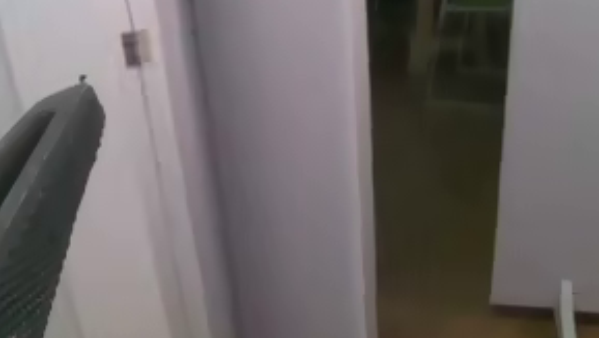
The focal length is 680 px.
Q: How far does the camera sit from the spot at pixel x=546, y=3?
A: 118.6 centimetres
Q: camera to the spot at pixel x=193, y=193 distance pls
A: 95.5 centimetres
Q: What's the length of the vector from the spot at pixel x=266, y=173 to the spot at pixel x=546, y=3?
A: 58.5 centimetres
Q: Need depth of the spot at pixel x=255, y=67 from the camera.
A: 101.9 centimetres
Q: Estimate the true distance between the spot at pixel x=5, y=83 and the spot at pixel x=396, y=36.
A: 230.1 centimetres
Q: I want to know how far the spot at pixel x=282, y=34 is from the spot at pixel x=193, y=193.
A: 26.0 centimetres
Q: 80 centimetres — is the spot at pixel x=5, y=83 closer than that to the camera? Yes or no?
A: No
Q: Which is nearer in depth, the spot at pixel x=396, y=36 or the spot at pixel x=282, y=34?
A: The spot at pixel x=282, y=34
